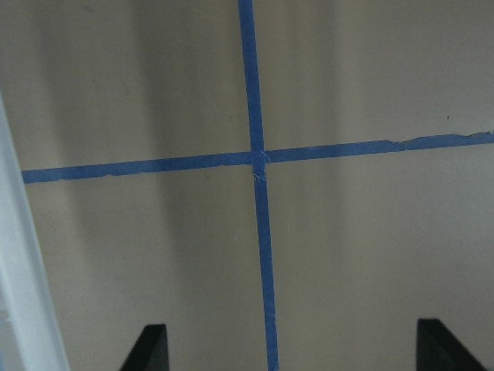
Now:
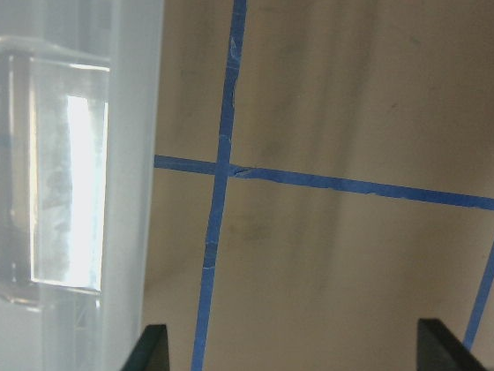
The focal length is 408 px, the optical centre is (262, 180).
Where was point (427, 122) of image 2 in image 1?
[135, 90]
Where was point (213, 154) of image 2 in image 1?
out of view
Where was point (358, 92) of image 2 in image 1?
[50, 75]
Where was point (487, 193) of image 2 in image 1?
[228, 148]
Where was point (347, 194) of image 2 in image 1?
[82, 182]
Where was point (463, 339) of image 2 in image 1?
[263, 300]
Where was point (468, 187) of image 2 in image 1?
[206, 147]
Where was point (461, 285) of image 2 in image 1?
[239, 247]
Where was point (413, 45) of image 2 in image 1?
[87, 13]
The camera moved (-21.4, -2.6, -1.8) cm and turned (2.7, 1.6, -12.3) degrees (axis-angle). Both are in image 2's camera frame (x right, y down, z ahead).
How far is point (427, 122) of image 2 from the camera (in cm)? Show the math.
Match in image 1: (135, 90)
Lens distortion: small
With the camera's turn undone = (135, 90) rotated by (-2.7, -1.6, 12.3) degrees = (144, 83)
Parallax in x = 144 − 427 = -283 px
Pixels from centre = 144 − 262 = -118 px
Depth = (focal length × move right − pixels from centre × move ahead) / parallax = (408 × (-21.4) − (-118) × (-1.8)) / (-283) = (-8731.2 − 212.4) / (-283) = -8943.6 / (-283) = 31.6 cm
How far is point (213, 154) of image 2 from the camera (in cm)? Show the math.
Match in image 1: out of view, so can't triangulate
Depth ≈ 31.5 cm
